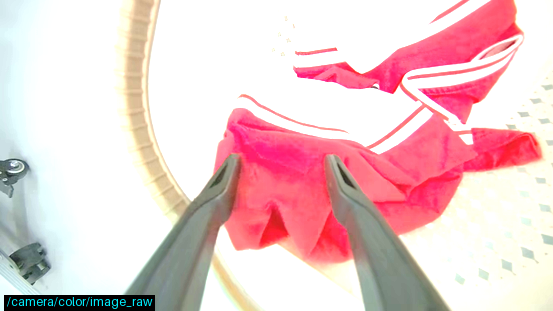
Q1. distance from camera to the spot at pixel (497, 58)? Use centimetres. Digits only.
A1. 15.8

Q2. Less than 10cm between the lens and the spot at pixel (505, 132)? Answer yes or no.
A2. no

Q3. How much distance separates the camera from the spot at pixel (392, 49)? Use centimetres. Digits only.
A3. 18.6

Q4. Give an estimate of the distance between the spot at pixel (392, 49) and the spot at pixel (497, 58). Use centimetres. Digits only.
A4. 7.9

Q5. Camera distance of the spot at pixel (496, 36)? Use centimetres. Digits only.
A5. 15.9

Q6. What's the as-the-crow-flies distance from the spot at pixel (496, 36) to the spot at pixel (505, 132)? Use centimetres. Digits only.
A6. 7.8

